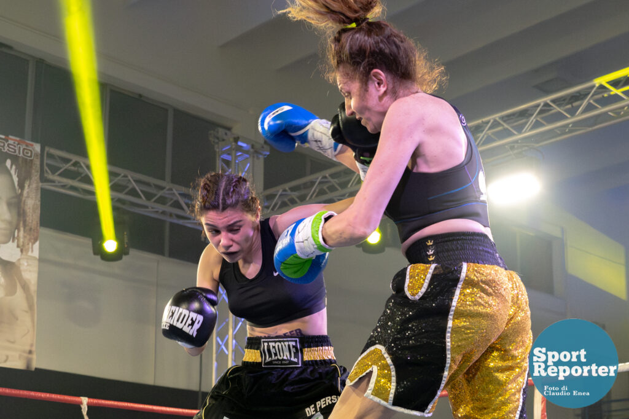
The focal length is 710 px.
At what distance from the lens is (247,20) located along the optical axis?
6.45 m

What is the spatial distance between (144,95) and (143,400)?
2.80 metres

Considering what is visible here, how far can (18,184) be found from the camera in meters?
5.39

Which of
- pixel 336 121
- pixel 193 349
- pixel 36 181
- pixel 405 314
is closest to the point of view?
pixel 405 314

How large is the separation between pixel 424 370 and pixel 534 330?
8.07 metres

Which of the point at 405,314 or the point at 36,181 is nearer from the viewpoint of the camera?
the point at 405,314

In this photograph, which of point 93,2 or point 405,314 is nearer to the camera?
point 405,314

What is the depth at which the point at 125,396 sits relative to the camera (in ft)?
20.4

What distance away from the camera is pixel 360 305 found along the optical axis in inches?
325

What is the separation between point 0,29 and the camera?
5.66 metres

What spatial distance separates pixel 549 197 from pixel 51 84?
6.09 meters

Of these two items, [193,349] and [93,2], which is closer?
[193,349]

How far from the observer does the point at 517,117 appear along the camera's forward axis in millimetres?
5398

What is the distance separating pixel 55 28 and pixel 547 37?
4278 millimetres

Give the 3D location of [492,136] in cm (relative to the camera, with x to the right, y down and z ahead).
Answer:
(134, -55, 531)

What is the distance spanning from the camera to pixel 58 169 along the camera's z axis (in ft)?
20.0

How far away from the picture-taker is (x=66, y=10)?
6031 mm

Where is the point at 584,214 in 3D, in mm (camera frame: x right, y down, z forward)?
(3585, 69, 9430)

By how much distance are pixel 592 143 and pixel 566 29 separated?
7.41 ft

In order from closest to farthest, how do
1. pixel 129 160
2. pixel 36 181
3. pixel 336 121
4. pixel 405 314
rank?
1. pixel 405 314
2. pixel 336 121
3. pixel 36 181
4. pixel 129 160

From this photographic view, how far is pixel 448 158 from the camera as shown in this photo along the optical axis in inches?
51.1

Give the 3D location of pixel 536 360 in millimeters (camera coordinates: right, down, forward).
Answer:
(1026, 700, 3281)

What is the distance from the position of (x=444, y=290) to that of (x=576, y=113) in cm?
420
